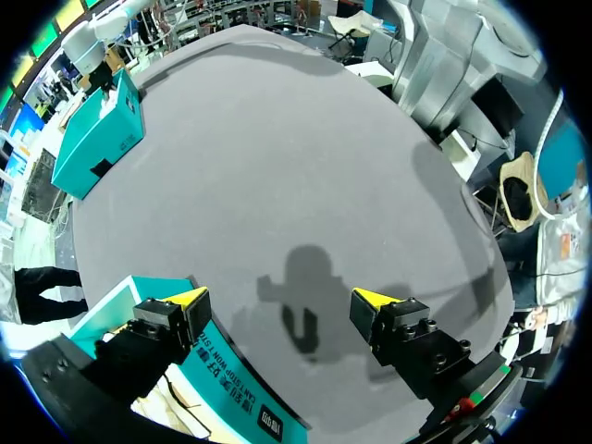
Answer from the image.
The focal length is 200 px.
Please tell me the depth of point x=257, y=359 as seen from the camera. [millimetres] 253 mm from the camera.
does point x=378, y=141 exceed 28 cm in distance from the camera yes
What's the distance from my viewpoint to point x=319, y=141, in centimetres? Around 35.8 cm.
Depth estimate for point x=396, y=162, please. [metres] 0.345 m, roughly.
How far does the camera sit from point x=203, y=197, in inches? Maybe 12.9 in.
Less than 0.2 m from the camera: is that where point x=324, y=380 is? no
